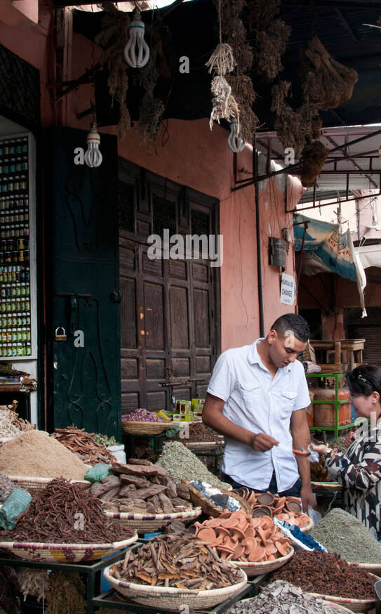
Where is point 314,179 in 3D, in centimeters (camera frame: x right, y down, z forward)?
(147, -151, 850)

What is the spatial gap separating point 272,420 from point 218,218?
5.38 m

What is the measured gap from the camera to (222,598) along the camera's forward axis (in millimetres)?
2850

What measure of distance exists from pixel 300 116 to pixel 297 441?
3.03m

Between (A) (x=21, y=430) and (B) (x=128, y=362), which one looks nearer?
(A) (x=21, y=430)

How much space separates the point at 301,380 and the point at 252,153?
6.25 m

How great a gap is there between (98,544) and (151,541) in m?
0.23

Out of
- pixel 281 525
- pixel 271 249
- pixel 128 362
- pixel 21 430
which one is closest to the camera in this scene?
pixel 281 525

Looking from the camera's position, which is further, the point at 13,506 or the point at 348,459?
the point at 348,459

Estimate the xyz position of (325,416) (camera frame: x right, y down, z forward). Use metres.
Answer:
(1.98, 1.60, 10.67)

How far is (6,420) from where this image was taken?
15.0ft

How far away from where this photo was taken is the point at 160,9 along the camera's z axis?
6.08m

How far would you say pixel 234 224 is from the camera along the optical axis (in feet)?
33.6

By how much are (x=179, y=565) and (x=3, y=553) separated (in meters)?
0.87

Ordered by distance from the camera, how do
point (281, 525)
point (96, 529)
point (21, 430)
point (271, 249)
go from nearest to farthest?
point (96, 529) < point (281, 525) < point (21, 430) < point (271, 249)

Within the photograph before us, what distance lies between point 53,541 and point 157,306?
502 cm

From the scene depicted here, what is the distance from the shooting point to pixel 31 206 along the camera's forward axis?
5975 mm

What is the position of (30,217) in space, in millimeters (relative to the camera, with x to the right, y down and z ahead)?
(-1329, -743, 5967)

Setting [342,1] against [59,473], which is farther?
[342,1]

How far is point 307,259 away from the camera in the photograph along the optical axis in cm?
1341

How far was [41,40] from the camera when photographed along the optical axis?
6.16m

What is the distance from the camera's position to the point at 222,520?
11.6ft

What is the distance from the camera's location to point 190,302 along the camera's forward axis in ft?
28.7
